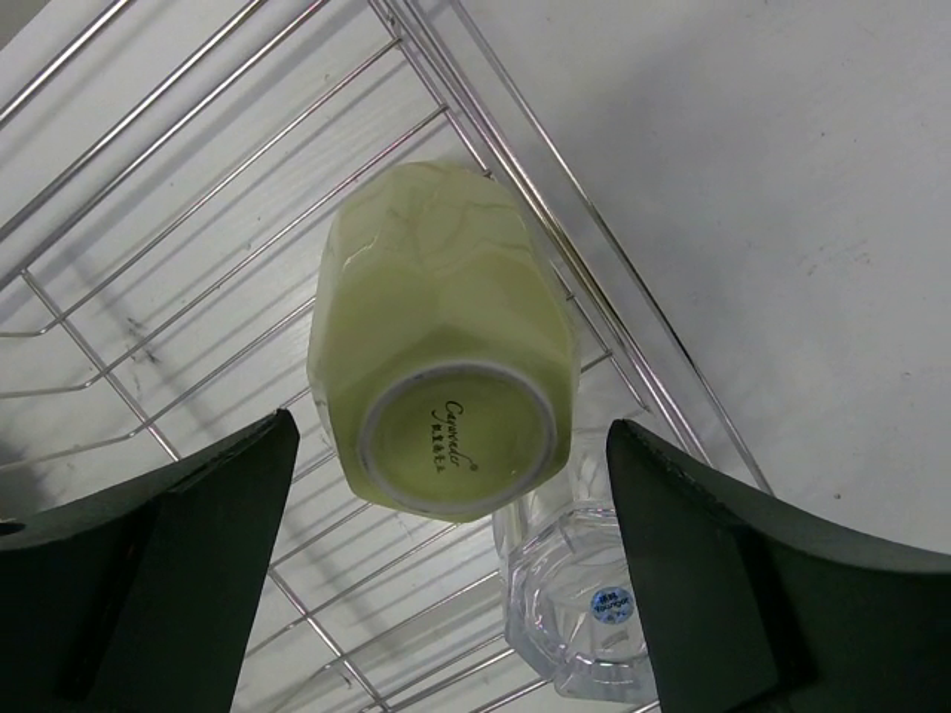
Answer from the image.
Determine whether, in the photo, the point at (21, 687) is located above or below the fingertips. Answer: below
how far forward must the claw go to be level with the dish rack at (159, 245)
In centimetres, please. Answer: roughly 13.3 cm
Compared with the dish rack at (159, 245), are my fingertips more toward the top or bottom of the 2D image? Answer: bottom
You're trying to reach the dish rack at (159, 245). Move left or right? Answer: left
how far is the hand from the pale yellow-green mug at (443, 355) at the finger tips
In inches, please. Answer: roughly 1.1 in
